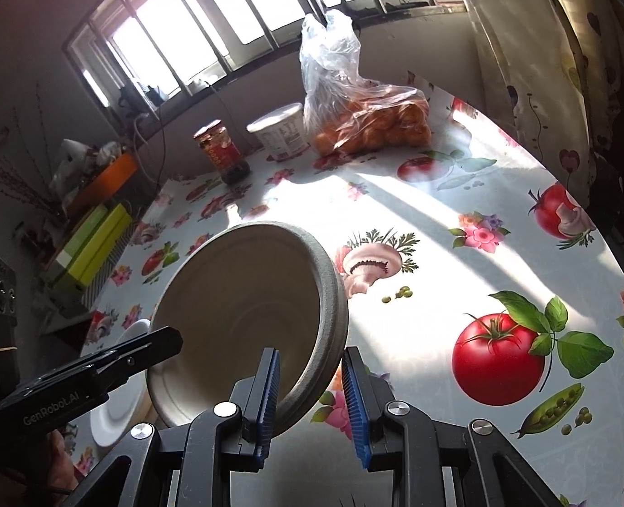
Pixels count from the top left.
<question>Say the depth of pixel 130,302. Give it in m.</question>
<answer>Its depth is about 0.423m.</answer>
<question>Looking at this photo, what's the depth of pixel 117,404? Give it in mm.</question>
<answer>I'd estimate 252mm.</answer>
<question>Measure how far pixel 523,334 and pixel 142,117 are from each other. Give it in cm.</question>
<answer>The distance is about 100.9cm.</answer>
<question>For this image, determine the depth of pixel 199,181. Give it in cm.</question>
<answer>It's roughly 73.0cm from the lens.</answer>
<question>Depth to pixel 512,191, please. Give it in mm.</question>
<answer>About 239mm from the camera.</answer>
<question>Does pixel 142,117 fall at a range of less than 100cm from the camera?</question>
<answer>Yes.</answer>
